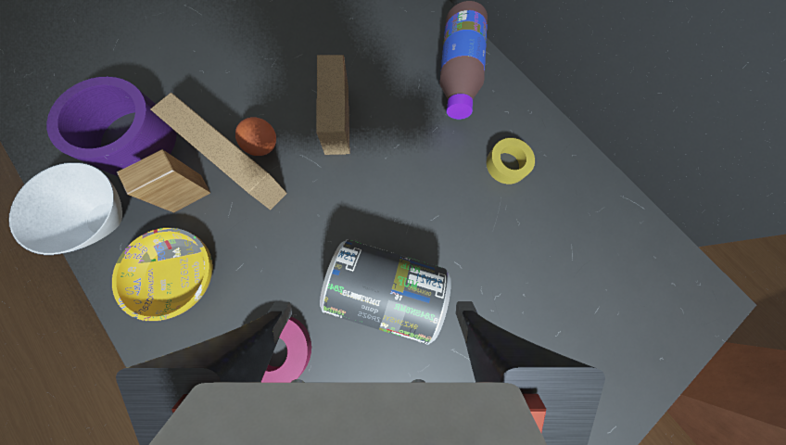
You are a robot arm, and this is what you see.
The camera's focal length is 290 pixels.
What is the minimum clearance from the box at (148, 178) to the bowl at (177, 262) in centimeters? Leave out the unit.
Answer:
2.5
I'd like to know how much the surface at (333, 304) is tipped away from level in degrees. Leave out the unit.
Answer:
45
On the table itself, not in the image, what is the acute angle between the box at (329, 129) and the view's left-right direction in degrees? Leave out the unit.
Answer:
87
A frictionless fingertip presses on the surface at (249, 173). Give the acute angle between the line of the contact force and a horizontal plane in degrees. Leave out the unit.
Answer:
90
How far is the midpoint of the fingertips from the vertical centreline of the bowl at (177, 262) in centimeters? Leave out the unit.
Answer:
21.8
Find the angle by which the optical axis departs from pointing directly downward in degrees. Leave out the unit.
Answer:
14
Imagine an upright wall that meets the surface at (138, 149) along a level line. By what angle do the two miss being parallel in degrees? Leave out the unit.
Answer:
0
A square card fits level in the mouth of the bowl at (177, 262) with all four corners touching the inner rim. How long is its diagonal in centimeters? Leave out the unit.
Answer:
8.5
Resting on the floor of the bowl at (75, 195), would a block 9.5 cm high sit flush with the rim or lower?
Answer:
no
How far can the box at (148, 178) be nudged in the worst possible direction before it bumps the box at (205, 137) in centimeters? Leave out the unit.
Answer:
2.1
